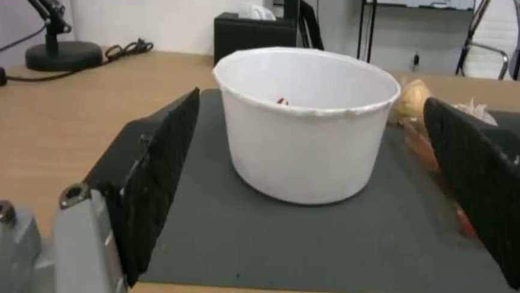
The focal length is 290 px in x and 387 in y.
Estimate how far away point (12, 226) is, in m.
0.067
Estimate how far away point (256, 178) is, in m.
0.320
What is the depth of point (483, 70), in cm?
219.3
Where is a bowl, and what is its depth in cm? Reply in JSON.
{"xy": [306, 122], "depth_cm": 27.5}
